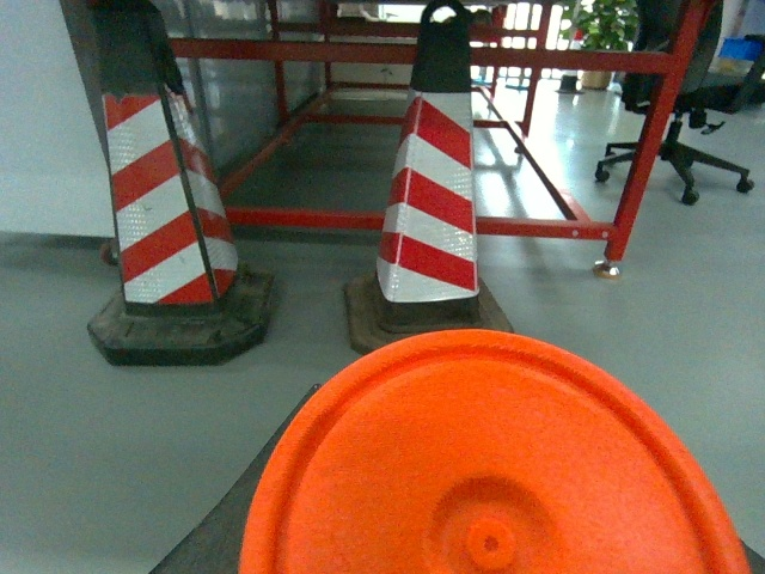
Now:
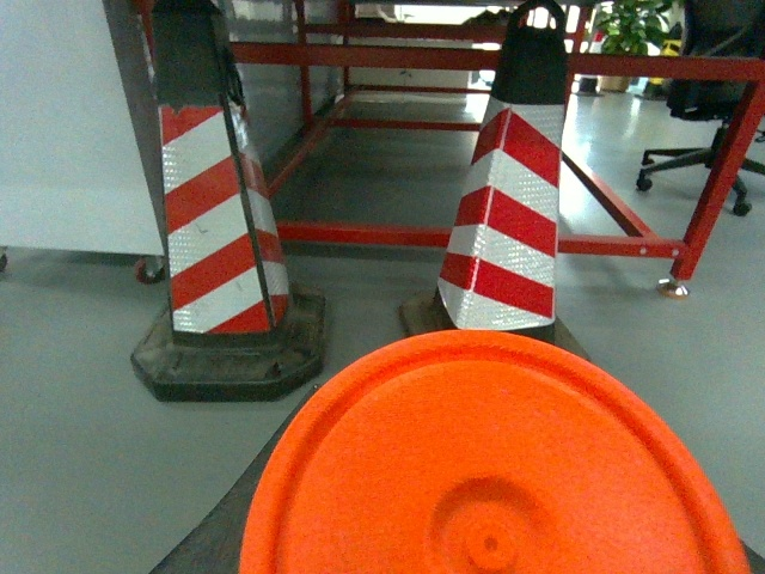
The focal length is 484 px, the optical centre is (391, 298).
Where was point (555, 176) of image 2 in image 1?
[467, 158]
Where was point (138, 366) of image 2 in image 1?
[93, 334]
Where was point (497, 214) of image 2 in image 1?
[416, 193]
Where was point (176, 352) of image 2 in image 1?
[128, 321]
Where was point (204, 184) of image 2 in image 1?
[147, 166]
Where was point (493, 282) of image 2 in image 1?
[416, 257]
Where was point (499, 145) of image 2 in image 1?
[413, 130]
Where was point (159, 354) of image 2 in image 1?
[113, 323]
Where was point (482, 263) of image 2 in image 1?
[405, 239]
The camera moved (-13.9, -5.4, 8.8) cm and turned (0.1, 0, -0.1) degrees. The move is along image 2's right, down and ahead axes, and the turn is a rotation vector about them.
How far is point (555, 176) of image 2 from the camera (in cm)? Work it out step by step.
Same point in image 1: (467, 158)
Lens distortion: small
With the camera's turn undone = (467, 158) rotated by (-0.1, 0, 0.1) degrees = (467, 159)
Disparity in x = 467 − 555 = -88 px
Pixels from centre = 467 − 391 = 76 px
Depth = (focal length × move right − pixels from centre × move ahead) ÷ disparity = (484 × (-13.9) − 76 × 8.8) ÷ (-88) = (-6727.6 − 668.8) ÷ (-88) = -7396.4 ÷ (-88) = 84.0 cm
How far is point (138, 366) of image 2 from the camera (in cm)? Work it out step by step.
Same point in image 1: (93, 334)
Lens distortion: small
With the camera's turn undone = (93, 334) rotated by (-0.1, 0, 0.1) degrees = (93, 334)
Disparity in x = 93 − 138 = -45 px
Pixels from centre = 93 − 391 = -298 px
Depth = (focal length × move right − pixels from centre × move ahead) ÷ disparity = (484 × (-13.9) − (-298) × 8.8) ÷ (-45) = (-6727.6 − (-2622.4)) ÷ (-45) = -4105.2 ÷ (-45) = 91.2 cm
